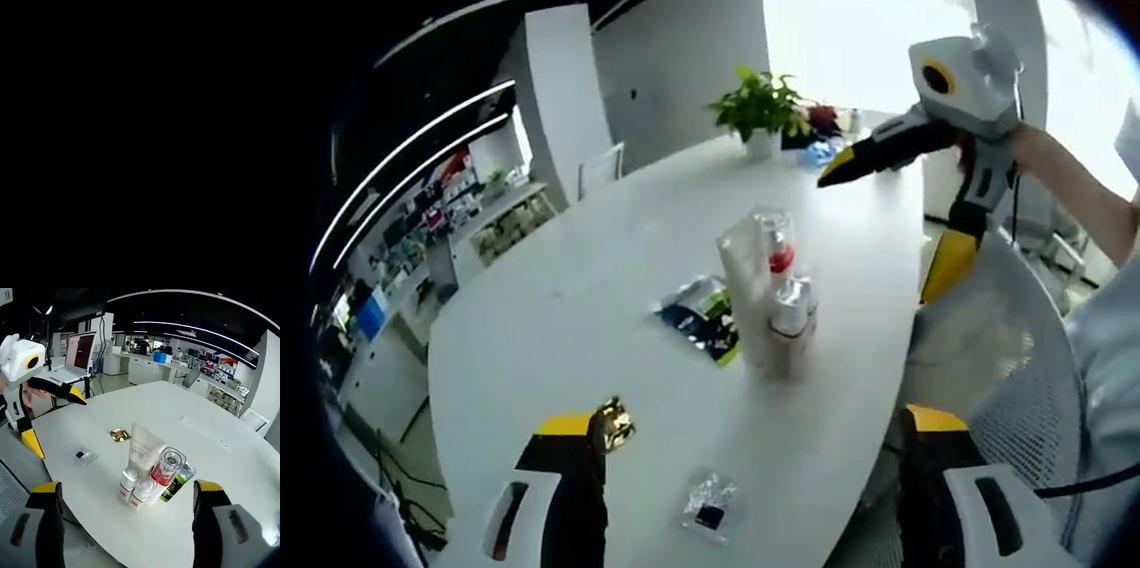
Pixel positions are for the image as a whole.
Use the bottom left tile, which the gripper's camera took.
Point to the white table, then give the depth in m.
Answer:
(223, 463), 0.394 m

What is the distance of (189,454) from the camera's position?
409 mm

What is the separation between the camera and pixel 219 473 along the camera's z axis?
1.153 feet

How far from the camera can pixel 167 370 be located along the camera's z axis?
9.305ft

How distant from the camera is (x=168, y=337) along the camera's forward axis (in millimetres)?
4637

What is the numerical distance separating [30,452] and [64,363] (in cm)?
68.5

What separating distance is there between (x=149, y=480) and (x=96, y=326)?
15.575 ft

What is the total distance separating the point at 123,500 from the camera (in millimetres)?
251

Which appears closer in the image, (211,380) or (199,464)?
(199,464)

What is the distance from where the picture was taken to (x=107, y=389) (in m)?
2.623

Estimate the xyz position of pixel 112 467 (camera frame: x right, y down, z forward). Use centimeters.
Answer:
(-7.5, 10.9, 32.1)

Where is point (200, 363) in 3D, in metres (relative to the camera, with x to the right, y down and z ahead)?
(2.685, -2.760, 4.297)

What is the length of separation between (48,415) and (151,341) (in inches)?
239.72

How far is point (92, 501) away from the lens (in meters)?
0.232

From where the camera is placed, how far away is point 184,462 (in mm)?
170

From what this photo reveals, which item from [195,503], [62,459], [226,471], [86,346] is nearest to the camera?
[195,503]

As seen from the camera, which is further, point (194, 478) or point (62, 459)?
point (194, 478)

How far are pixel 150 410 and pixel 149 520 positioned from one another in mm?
496
